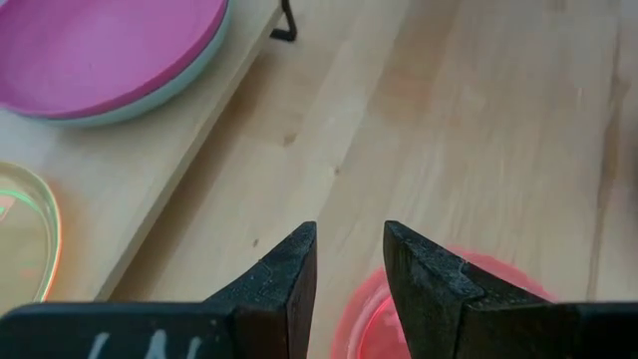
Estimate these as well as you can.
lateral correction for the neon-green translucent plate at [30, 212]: left
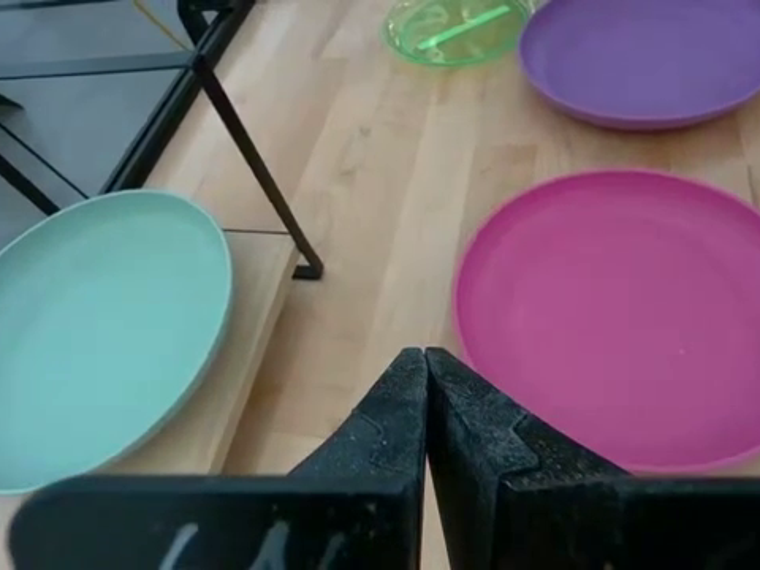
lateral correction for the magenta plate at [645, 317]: right
